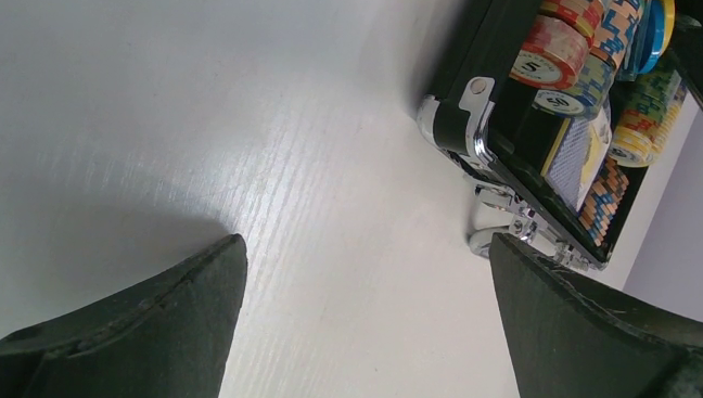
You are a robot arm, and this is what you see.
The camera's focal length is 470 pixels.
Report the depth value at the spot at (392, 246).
21.8 cm
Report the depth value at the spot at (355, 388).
23.9 cm
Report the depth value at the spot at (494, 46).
16.9 cm
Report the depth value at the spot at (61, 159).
10.9 cm
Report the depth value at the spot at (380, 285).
22.3 cm
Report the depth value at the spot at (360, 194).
18.9 cm
